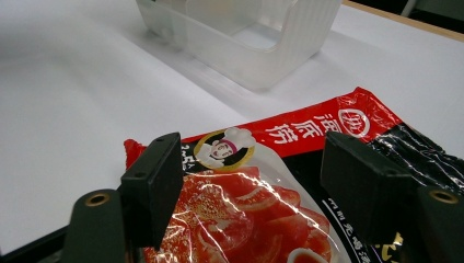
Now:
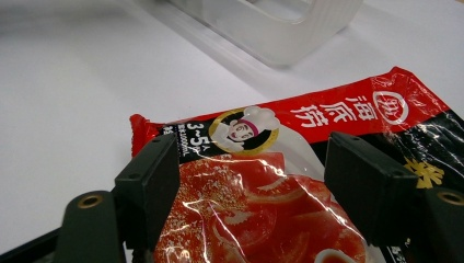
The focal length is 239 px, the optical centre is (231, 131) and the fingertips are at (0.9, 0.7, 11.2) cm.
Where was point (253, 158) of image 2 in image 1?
[232, 172]
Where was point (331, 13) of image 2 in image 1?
[300, 42]
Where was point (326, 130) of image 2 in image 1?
[296, 146]
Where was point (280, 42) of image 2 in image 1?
[257, 69]
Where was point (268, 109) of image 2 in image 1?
[246, 129]
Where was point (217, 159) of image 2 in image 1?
[200, 175]
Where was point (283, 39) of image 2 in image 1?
[260, 67]
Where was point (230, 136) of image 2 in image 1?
[212, 154]
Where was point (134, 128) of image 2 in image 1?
[127, 152]
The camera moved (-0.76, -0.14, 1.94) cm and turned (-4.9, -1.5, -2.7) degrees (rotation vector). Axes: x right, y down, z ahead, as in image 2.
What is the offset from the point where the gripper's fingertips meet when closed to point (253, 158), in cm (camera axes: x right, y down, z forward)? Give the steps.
Same point in image 1: (232, 172)
Lens distortion: small
With the camera's turn undone = (232, 172) rotated by (4.9, 1.5, 2.7) degrees = (237, 151)
Parallax in x = 237 - 253 = -16 px
Pixels from centre = 237 - 231 = 6 px
Depth = (focal length * move right - pixels from centre * move ahead) / parallax = (239 * (-0.76) - 6 * 1.94) / (-16) = (-181.64 - 11.64) / (-16) = -193.28 / (-16) = 12.1 cm
Right of the camera = (x - centre x) * depth / focal length = (253 - 231) * 12.1 / 239 = 1.1 cm
Down from the camera = (y - centre y) * depth / focal length = (158 - 131) * 12.1 / 239 = 1.4 cm
From the fingertips = (right, down, depth) - fingertips = (1.1, 1.4, 12.1) - (0.9, 0.7, 11.2) = (0.2, 0.7, 0.9) cm
Would the fingertips close on that exact spot? maybe
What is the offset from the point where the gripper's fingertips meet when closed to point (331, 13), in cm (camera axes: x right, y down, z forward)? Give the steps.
Same point in image 1: (300, 42)
Lens distortion: small
With the camera's turn undone = (300, 42) rotated by (4.9, 1.5, 2.7) degrees = (314, 21)
Parallax in x = 314 - 331 = -17 px
Pixels from centre = 314 - 231 = 83 px
Depth = (focal length * move right - pixels from centre * move ahead) / parallax = (239 * (-0.76) - 83 * 1.94) / (-17) = (-181.64 - 161.02) / (-17) = -342.66 / (-17) = 20.2 cm
Right of the camera = (x - centre x) * depth / focal length = (331 - 231) * 20.2 / 239 = 8.5 cm
Down from the camera = (y - centre y) * depth / focal length = (13 - 131) * 20.2 / 239 = -10.0 cm
From the fingertips = (right, down, depth) - fingertips = (8.5, -10.0, 20.2) - (0.9, 0.7, 11.2) = (7.6, -10.7, 9.0) cm
Would the fingertips close on that exact spot? no
